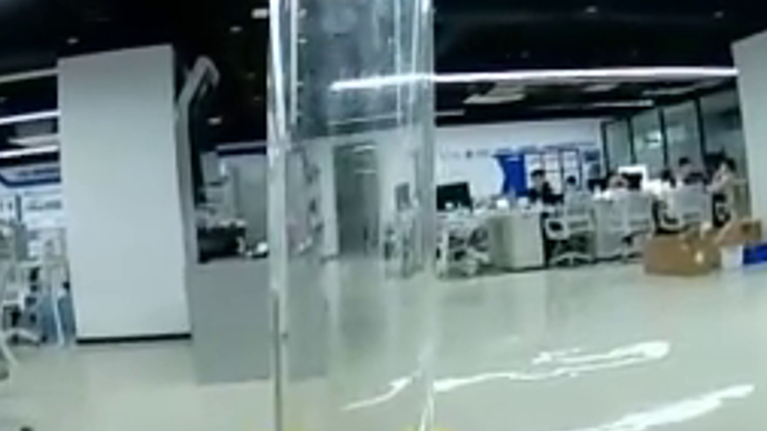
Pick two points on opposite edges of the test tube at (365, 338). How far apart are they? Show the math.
Actual size ≈ 2.3 cm
Edges: (277, 338), (428, 338)
Size in the image = 428 − 277 = 151 px
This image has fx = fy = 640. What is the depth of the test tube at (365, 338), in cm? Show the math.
Depth = focal length × actual size / size in the image = 640 × 2.3 / 151 = 9.7 cm
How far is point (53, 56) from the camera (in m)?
4.679
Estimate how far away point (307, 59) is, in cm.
9.4
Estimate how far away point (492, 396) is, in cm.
303.5
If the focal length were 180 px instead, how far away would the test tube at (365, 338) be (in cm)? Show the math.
Depth = focal length × actual size / size in the image = 180 × 2.3 / 151 = 2.7 cm
